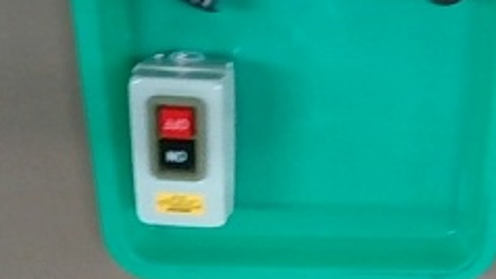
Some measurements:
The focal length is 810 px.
In the real world, how wide is the switch box seen at (182, 92)?
A: 60mm
B: 98mm
A: 60mm
Sanity check: how long is the switch box seen at (182, 92) really?
A: 74mm
B: 51mm
C: 106mm
C: 106mm
How far away does the green tray seen at (378, 92) sit from the point where this was shot?
A: 362mm
B: 512mm
B: 512mm
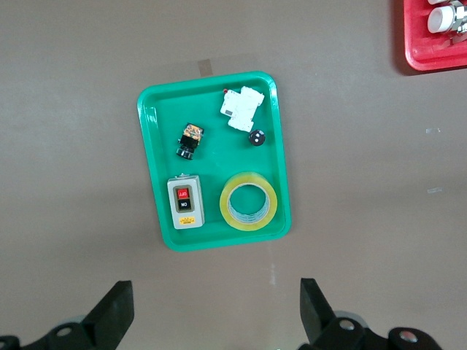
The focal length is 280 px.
In the real world, how wide is the tape seen at (241, 222)?
A: 210mm
B: 109mm
B: 109mm
How far away does the green tray seen at (168, 106) sit from the point where this was shot?
A: 301mm
B: 551mm
C: 165mm
B: 551mm
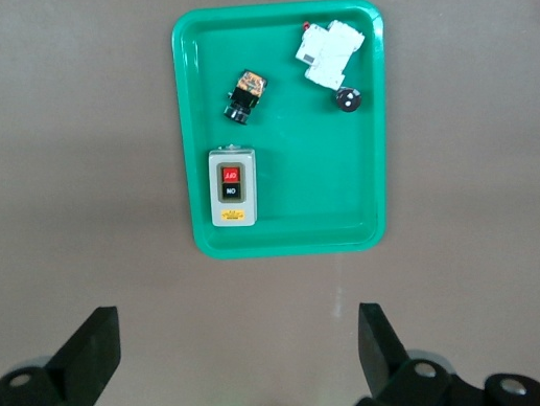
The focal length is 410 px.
How far away does the switch box seen at (232, 164) sit from the point where this was shot?
A: 507mm
B: 1005mm
A: 507mm
